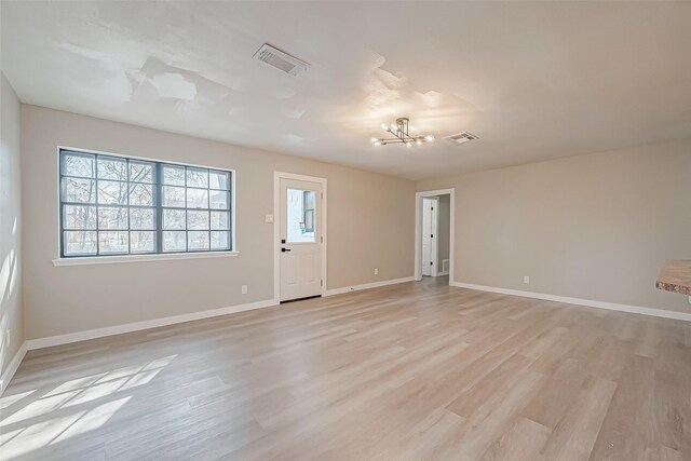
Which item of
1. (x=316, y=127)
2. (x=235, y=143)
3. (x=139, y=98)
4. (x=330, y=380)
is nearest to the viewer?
(x=330, y=380)

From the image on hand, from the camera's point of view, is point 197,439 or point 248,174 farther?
point 248,174

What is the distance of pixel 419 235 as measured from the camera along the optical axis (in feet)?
23.9

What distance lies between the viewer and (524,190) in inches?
216

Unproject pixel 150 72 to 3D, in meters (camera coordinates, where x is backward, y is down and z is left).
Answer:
(-2.37, -1.29, 1.59)

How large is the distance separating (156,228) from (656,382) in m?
5.33

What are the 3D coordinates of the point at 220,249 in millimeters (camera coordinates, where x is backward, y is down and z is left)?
(-4332, 290, 1861)

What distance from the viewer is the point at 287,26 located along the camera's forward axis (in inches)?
72.1

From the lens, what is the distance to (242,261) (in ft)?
14.5

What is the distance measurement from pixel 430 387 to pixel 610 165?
186 inches

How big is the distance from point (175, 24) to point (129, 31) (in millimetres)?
347

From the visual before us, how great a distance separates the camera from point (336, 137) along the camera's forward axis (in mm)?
3936

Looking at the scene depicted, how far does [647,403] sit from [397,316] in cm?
251

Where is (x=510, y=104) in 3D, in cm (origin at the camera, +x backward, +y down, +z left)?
(-290, -126, -165)

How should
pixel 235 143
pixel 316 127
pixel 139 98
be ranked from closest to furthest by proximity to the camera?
1. pixel 139 98
2. pixel 316 127
3. pixel 235 143

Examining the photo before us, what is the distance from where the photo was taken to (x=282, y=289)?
16.0 feet

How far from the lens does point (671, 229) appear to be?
4082mm

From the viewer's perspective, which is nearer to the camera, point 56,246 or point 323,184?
point 56,246

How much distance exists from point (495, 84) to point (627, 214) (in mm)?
3680

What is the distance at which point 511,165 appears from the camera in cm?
557

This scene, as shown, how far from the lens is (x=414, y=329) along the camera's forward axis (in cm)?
360

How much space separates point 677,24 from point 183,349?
15.2 ft

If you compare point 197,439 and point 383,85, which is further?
point 383,85
